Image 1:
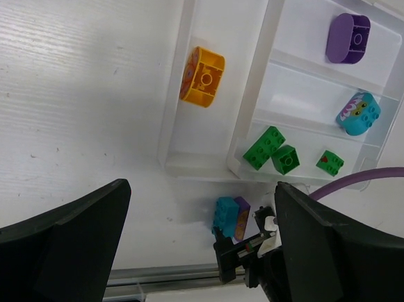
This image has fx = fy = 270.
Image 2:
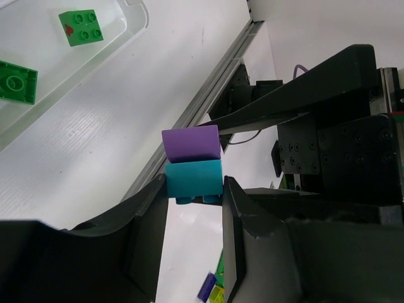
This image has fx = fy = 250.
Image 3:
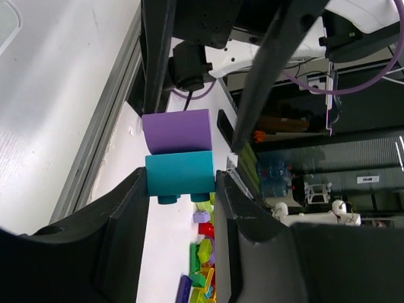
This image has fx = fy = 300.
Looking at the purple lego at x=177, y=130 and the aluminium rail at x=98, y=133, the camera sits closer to the purple lego.
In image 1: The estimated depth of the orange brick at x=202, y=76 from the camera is 12 inches.
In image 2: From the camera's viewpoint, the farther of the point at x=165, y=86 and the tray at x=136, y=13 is the point at x=165, y=86.
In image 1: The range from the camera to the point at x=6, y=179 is 12 inches.
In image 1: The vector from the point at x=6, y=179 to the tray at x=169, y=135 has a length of 7 inches.
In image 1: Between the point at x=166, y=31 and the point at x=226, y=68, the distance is 3 inches.
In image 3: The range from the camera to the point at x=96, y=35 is 19 inches.
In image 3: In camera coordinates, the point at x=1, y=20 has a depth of 13 inches.
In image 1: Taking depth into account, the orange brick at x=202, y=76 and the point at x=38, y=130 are 7 inches apart.
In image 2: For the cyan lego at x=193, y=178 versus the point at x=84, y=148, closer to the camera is the cyan lego at x=193, y=178.
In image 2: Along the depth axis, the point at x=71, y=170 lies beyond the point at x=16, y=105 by 2 inches.
